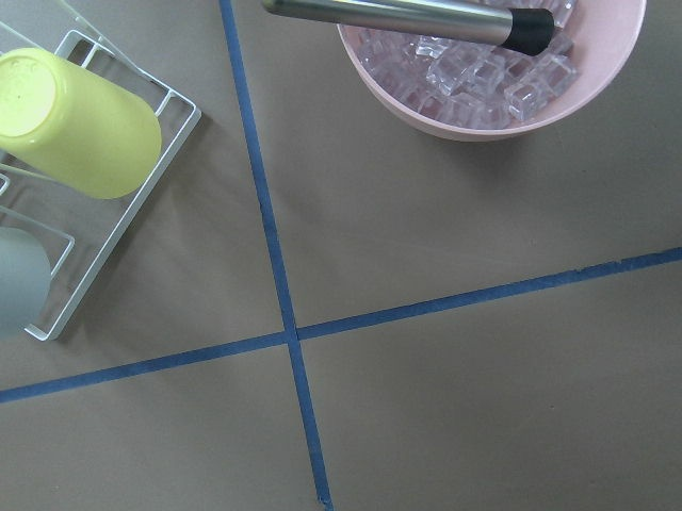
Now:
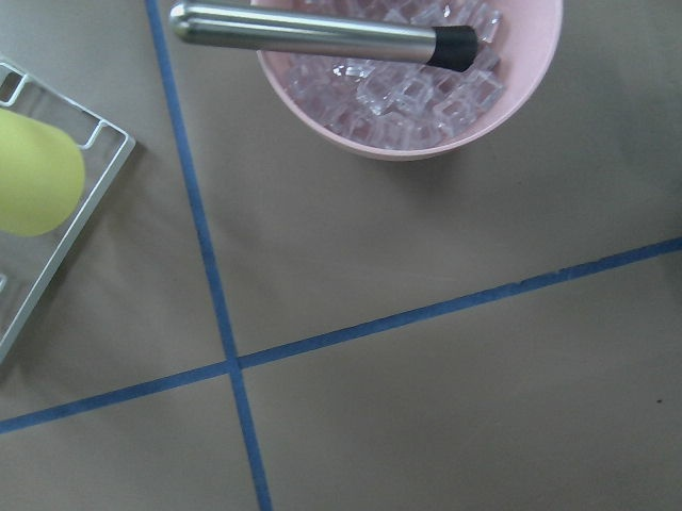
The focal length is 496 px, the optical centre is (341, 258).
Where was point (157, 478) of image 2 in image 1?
[213, 440]
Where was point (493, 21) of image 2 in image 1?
[568, 6]
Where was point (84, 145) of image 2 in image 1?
[155, 113]
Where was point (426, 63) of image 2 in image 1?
[500, 44]
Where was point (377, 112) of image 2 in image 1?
[447, 92]
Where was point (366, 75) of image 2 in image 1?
[436, 55]
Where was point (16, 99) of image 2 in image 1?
[88, 65]
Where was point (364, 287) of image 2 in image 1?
[422, 267]
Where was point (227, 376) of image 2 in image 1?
[286, 346]
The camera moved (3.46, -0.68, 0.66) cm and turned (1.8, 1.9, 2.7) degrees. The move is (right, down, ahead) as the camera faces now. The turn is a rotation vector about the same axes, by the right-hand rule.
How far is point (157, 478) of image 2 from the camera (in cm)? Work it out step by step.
Same point in image 1: (213, 440)
Lens distortion: small
Without the rotation = (213, 440) rotated by (-1.8, -1.9, -2.7) degrees = (203, 466)
Disparity in x = 203 - 157 = 46 px
Pixels from centre = 203 - 341 = -138 px
Depth = (focal length · move right - pixels from centre · move ahead) / disparity = (496 · 3.46 - (-138) · 0.66) / 46 = (1716.16 - (-91.08)) / 46 = 1807.24 / 46 = 39.3 cm
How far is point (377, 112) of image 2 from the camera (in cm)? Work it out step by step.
Same point in image 1: (447, 92)
Lens distortion: small
Without the rotation = (447, 92) rotated by (-1.8, -1.9, -2.7) degrees = (422, 106)
Disparity in x = 422 - 377 = 45 px
Pixels from centre = 422 - 341 = 81 px
Depth = (focal length · move right - pixels from centre · move ahead) / disparity = (496 · 3.46 - 81 · 0.66) / 45 = (1716.16 - 53.46) / 45 = 1662.7 / 45 = 36.9 cm
